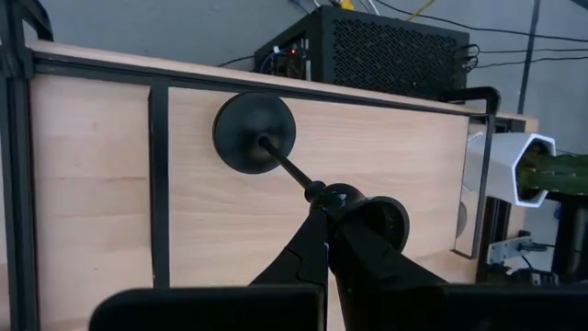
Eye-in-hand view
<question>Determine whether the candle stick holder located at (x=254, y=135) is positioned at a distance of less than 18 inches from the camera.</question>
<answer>yes</answer>
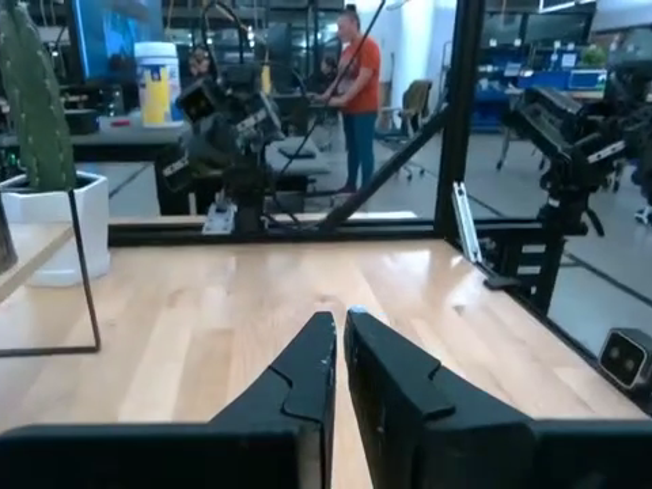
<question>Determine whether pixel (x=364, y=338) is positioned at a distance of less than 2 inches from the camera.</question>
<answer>no</answer>
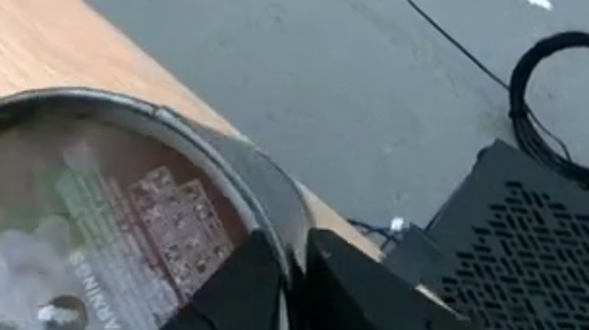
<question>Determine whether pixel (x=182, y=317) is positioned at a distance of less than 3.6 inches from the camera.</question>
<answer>yes</answer>
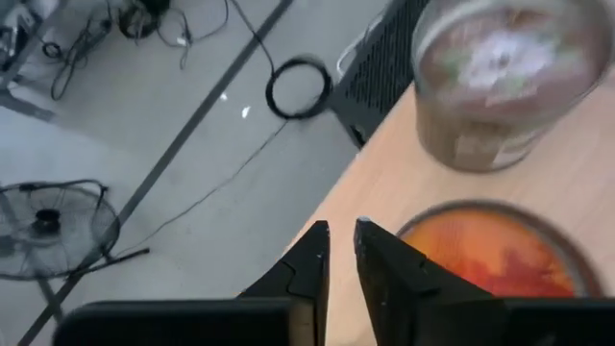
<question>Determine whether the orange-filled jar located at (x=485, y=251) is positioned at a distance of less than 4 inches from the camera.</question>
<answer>no</answer>
